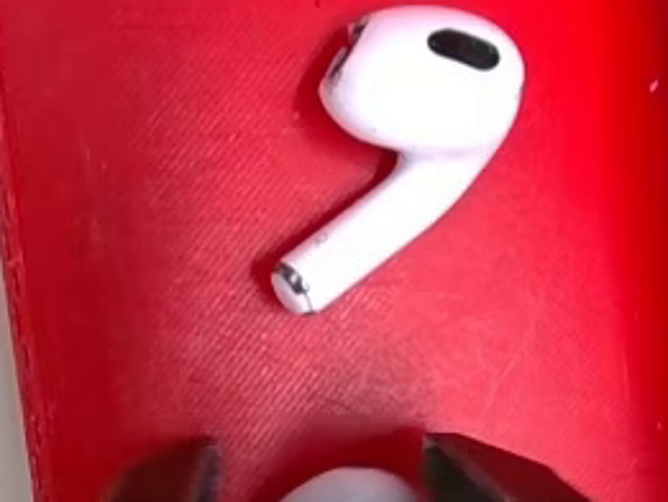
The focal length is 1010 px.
The photo places the surface at (380,326) at a depth of 0.110 metres.
The photo places the red tray at (144,67) at a depth of 0.108 metres.
The z-distance from the camera to the surface at (101,234) is 0.106 metres.
The distance between the lens and the surface at (142,78) is 0.108 metres.
